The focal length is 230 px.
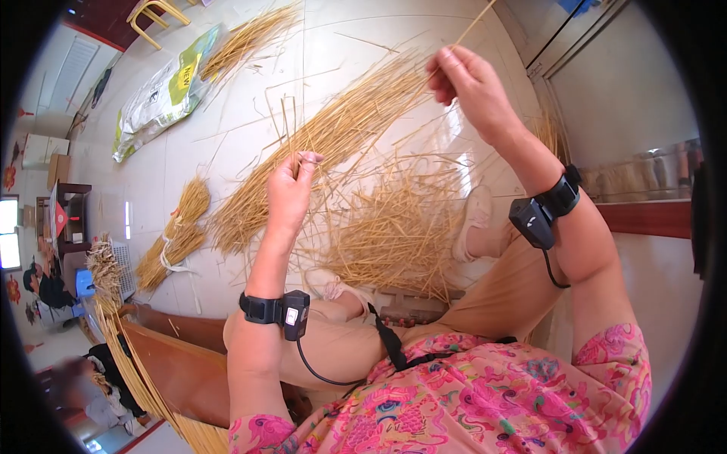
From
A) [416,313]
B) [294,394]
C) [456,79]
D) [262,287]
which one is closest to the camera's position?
[456,79]

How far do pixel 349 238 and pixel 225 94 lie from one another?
809 mm

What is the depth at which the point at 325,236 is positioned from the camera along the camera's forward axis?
73.2 cm

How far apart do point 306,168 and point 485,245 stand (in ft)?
1.42

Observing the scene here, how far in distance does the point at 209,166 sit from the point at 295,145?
1.345 ft

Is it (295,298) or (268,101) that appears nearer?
(295,298)

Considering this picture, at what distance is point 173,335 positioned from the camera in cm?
72.4

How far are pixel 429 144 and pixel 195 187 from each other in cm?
85.0

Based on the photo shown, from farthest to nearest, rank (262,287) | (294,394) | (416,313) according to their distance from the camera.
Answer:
1. (294,394)
2. (416,313)
3. (262,287)

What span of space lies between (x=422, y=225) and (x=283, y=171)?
1.580 ft

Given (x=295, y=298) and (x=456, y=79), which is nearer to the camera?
(x=456, y=79)

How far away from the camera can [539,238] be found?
7.81 inches

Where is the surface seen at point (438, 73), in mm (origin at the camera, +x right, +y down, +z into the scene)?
(94, -166, 213)

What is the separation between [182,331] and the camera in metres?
0.73

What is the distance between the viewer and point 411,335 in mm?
437

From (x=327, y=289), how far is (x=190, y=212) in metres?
0.61

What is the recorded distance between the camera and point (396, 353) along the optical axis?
0.35 metres

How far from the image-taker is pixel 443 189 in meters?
0.67

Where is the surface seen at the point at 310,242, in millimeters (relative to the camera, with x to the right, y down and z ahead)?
(-142, 68, 736)

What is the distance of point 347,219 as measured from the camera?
0.72 meters

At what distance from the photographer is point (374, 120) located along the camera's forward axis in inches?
27.13

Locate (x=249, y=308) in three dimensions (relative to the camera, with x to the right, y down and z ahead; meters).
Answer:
(-0.140, 0.116, 0.269)
